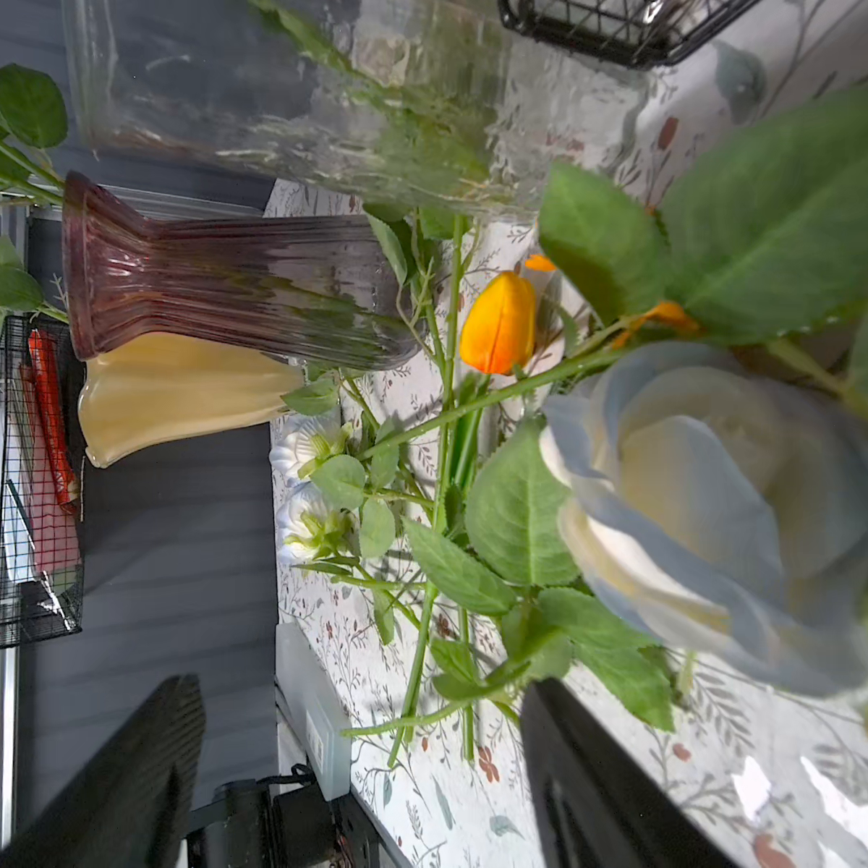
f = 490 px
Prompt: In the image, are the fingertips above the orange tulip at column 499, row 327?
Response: Nope.

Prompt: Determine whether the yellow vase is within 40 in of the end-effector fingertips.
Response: Yep.

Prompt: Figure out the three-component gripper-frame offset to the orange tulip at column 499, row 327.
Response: Right: 2.4 in, up: 0.9 in, forward: 6.5 in.

